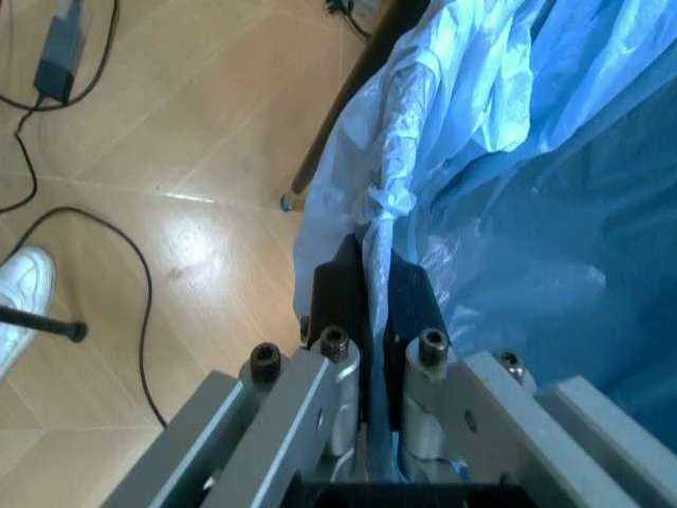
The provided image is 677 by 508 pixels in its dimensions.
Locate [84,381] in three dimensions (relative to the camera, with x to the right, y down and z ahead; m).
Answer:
(-0.543, 0.204, 0.730)

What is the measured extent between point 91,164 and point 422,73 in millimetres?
865

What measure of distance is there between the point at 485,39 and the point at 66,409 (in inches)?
36.03

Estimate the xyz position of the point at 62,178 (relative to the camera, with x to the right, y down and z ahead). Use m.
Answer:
(-0.597, -0.125, 0.740)

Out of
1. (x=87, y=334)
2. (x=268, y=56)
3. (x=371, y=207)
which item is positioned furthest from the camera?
(x=268, y=56)

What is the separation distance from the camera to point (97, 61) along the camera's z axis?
0.774m

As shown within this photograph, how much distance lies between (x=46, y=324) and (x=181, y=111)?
43.4 centimetres

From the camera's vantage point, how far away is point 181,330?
78.5cm

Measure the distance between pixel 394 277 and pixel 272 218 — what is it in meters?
0.783

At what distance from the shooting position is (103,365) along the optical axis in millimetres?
740

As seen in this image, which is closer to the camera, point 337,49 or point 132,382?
point 132,382

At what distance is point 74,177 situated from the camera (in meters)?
0.746

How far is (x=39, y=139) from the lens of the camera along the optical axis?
0.733m

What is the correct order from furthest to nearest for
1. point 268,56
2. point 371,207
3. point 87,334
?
point 268,56
point 87,334
point 371,207

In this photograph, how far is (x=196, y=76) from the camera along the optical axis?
831 millimetres

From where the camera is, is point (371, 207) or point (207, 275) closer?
point (371, 207)

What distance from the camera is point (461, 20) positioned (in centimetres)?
13.0

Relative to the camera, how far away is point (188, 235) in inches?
31.60

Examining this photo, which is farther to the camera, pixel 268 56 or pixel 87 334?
pixel 268 56

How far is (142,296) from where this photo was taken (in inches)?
30.12

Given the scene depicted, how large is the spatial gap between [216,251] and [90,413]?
1.209 ft

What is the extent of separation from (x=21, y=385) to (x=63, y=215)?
0.904 ft

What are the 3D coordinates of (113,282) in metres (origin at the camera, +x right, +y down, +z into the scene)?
(-0.492, 0.045, 0.751)
